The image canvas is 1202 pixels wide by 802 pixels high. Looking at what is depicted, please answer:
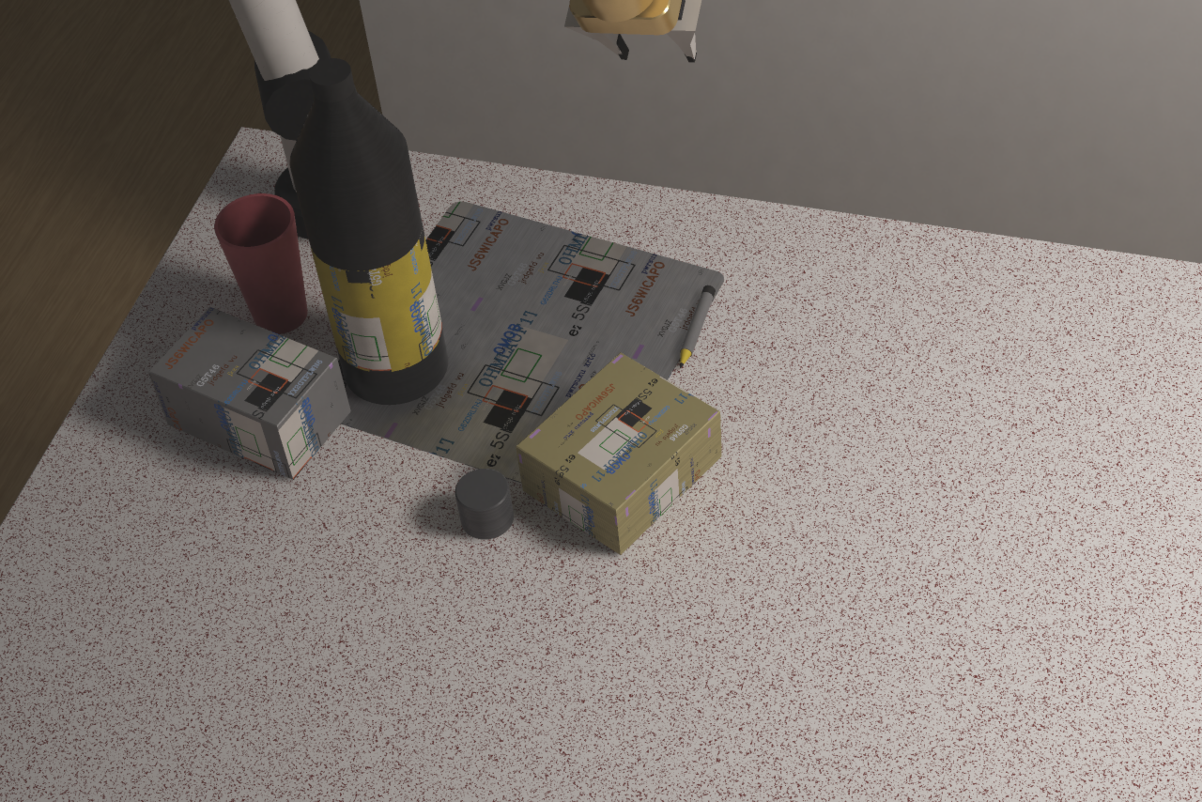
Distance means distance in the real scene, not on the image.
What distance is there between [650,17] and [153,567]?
1.952ft

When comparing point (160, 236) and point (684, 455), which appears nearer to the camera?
point (684, 455)

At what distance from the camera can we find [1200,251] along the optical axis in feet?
6.506

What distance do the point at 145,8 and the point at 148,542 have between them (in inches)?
78.46

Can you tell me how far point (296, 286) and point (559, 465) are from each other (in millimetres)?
310

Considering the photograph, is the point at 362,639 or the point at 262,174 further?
the point at 262,174

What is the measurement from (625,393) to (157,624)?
0.395m

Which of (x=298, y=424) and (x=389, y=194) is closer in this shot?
(x=389, y=194)

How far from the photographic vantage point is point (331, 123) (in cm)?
135.3

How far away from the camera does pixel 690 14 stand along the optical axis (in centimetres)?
158.1

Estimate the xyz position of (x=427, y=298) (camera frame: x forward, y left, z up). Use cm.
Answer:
(149.1, 13.7, 8.1)

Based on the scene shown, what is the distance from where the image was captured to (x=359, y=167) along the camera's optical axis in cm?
136.6

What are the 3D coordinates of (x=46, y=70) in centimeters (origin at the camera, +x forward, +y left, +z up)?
(315.8, 92.6, 55.1)

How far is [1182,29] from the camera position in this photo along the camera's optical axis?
1786 mm

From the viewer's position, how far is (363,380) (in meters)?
1.531

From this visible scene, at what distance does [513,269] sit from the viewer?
1.640 metres

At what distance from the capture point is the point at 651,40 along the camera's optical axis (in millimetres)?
1977
